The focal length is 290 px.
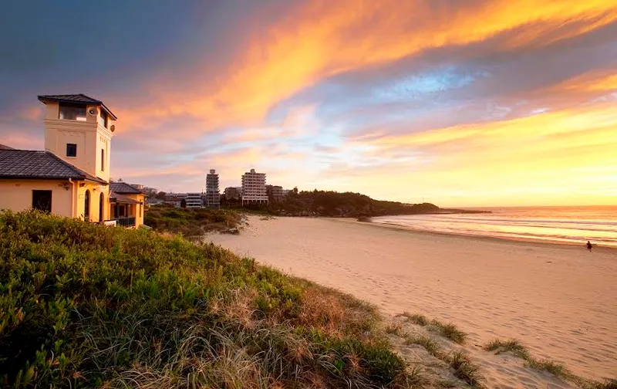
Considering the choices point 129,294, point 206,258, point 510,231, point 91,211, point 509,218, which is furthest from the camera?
point 509,218

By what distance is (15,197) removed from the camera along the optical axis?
12.7m

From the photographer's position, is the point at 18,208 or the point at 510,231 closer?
the point at 18,208

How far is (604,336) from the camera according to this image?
21.2 feet

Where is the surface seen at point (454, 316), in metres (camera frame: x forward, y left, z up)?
(7.20, -3.60, -3.01)

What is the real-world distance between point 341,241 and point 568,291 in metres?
15.1

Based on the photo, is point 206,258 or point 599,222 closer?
point 206,258

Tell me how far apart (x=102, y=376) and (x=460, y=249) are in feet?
69.8

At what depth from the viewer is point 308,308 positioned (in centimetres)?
485

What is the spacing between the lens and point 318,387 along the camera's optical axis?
10.2 feet

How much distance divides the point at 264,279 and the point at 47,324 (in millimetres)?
3263

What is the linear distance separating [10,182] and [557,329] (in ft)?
65.4

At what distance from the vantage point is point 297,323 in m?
4.33

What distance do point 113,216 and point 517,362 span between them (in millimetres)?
24000

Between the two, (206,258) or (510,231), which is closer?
(206,258)

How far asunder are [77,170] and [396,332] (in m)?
15.3

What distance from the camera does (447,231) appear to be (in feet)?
108

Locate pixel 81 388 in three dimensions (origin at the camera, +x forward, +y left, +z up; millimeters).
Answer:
(2562, 1992, -1701)

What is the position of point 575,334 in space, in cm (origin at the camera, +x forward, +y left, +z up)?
(651, -595, -312)

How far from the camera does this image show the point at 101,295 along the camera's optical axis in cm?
384

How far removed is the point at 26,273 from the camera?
12.3 ft

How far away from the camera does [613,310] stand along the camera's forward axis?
27.4 ft

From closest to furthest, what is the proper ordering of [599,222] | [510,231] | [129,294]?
[129,294], [510,231], [599,222]
